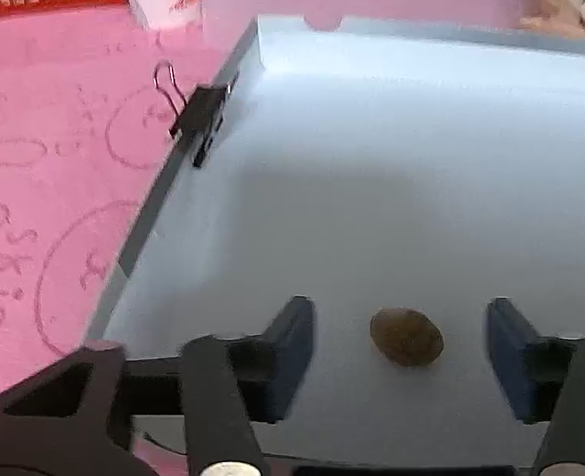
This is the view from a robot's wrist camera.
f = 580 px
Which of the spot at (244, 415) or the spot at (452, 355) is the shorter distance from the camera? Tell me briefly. I'd say the spot at (244, 415).
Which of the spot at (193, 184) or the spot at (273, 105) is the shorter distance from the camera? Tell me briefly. I'd say the spot at (193, 184).
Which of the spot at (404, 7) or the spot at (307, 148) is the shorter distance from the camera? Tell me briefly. I'd say the spot at (307, 148).
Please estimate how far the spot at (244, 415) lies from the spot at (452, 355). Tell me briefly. About 12.3 cm.
